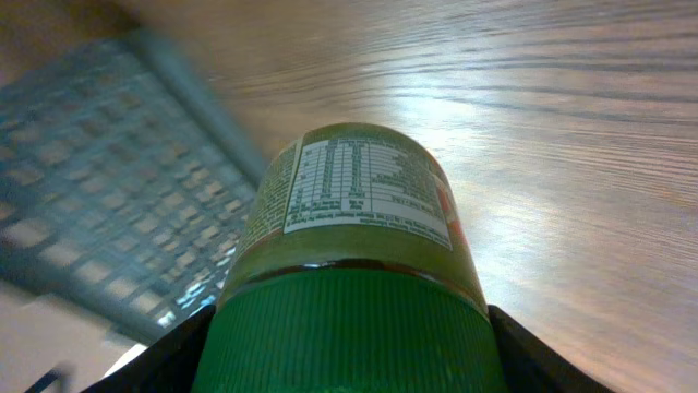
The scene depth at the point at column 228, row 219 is 0.50 metres.
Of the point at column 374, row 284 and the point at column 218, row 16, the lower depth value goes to the point at column 374, row 284.
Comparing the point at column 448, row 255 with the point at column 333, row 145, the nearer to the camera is the point at column 448, row 255.
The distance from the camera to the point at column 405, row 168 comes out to 0.10 metres.
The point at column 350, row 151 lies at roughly 0.10 metres from the camera.
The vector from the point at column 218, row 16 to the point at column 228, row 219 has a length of 0.28 metres.
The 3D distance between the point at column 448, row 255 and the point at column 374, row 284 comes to 0.02 metres.
